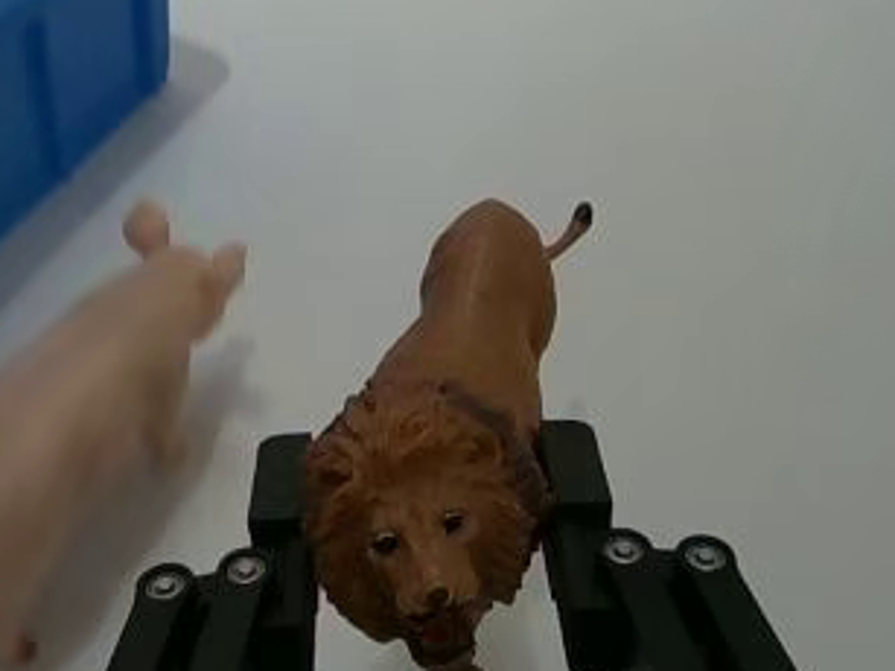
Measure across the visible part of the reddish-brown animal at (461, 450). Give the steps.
Real size: about 2.9 cm
Opposite edges: (328, 425), (537, 465)
Size in the image = sqrt((537 - 328)^2 + (465 - 425)^2) = 213 px
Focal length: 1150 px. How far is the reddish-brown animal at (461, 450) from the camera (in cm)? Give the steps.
Distance from the camera = focal length * real size / size in the image = 1150 * 2.9 / 213 = 15.7 cm
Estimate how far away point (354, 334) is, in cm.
29.1
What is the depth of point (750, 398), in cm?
28.5
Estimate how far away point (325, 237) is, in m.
0.316
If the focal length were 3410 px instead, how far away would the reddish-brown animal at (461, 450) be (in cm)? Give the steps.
Distance from the camera = focal length * real size / size in the image = 3410 * 2.9 / 213 = 46.4 cm
